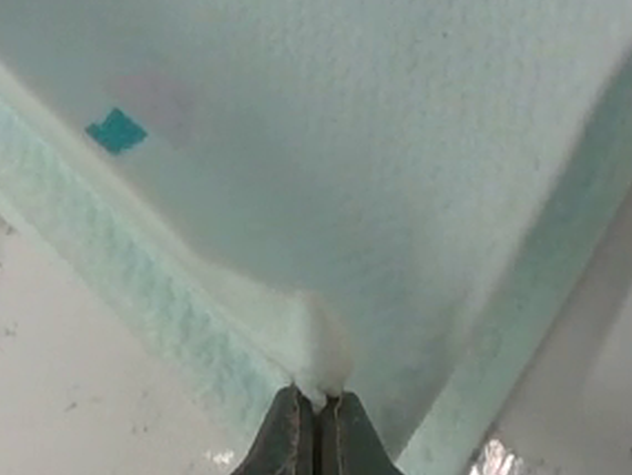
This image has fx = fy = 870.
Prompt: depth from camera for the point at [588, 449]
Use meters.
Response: 0.164 m

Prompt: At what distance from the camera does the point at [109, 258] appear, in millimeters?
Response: 177 mm

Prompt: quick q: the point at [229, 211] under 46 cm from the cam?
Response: Yes

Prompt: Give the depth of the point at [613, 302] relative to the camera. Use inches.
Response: 6.5 in

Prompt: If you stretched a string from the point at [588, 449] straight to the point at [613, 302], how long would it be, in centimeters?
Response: 2.9 cm

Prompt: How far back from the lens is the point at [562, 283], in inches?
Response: 6.6 in

